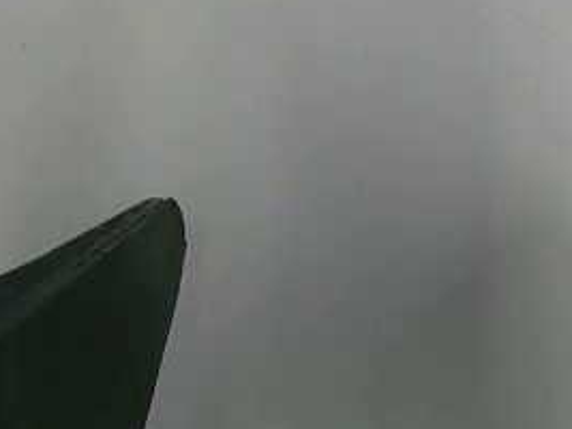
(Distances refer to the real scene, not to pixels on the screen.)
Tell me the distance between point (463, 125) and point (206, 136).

57 mm

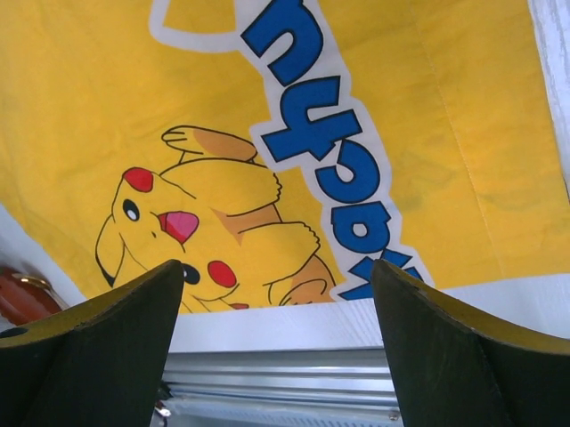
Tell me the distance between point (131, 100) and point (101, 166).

90 mm

